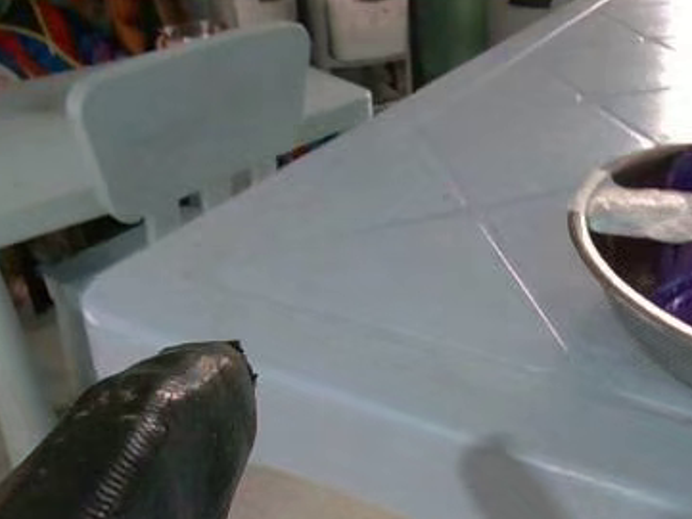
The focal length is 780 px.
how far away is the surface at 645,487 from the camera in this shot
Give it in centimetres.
18.9cm.
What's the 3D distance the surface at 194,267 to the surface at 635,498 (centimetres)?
18.1cm.
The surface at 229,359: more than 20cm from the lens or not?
No.
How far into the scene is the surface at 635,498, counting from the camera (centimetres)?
18.8cm.
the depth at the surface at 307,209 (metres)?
0.340m.
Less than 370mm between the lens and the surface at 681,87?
No.
